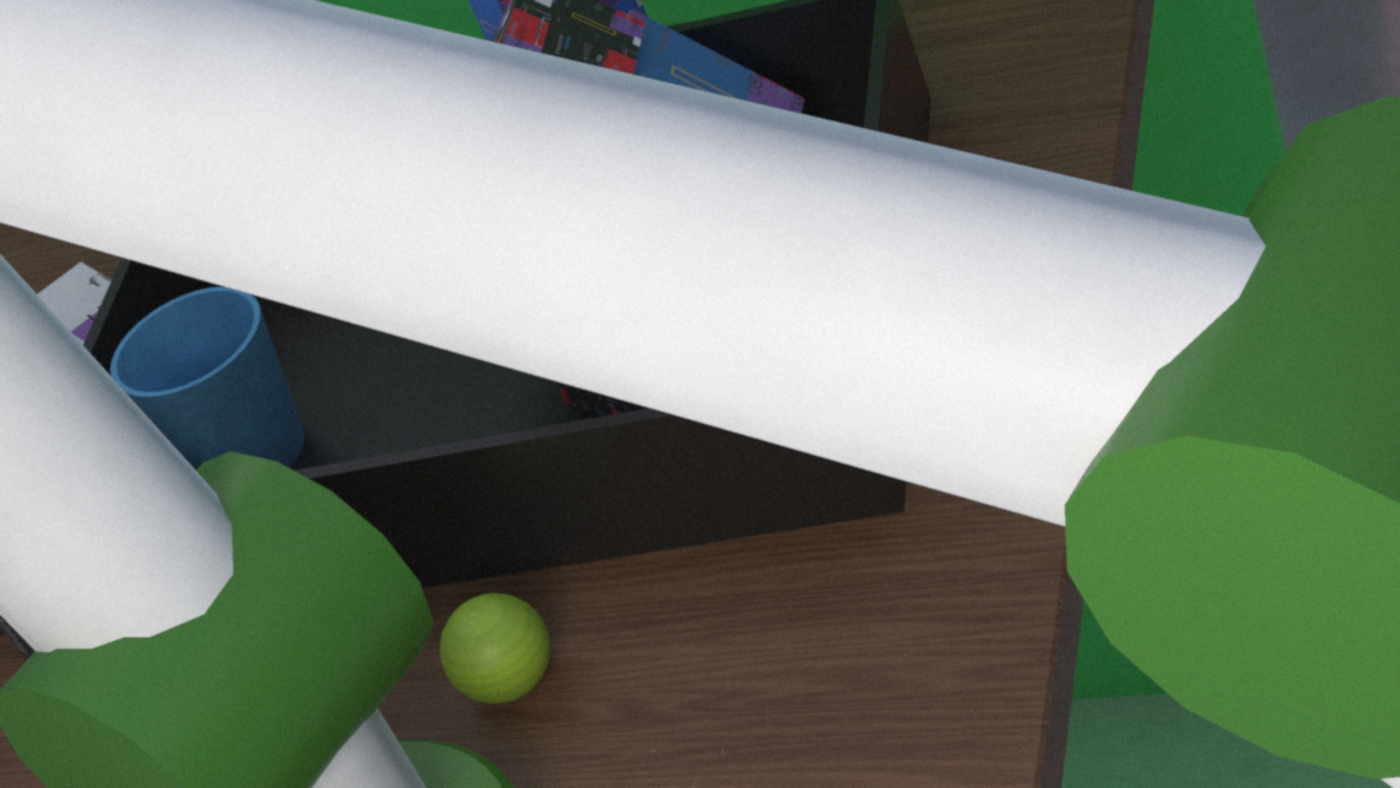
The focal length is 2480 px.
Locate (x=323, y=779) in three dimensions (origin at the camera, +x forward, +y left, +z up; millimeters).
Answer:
(866, 132, -135)

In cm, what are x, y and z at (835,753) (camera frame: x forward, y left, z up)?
(95.8, -5.2, -13.9)

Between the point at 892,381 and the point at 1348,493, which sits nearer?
the point at 1348,493

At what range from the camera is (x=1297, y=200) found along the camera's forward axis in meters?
0.553

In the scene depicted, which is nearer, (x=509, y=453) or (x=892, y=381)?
(x=892, y=381)

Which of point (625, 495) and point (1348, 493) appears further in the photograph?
point (625, 495)

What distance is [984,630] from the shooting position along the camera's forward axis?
3.216 ft

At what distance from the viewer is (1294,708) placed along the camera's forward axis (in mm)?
548

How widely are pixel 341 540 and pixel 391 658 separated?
4.8 cm

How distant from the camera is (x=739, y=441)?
3.373 feet

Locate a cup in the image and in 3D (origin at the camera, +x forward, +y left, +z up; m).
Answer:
(222, 398), at (1.156, 0.223, -0.002)

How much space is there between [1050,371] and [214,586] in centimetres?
37.9

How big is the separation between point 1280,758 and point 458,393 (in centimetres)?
100.6

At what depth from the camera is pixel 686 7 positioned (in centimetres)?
167.6

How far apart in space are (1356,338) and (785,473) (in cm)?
54.1

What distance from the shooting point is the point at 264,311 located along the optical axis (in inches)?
51.73

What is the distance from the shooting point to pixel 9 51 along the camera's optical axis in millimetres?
645

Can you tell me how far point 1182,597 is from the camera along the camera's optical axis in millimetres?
541
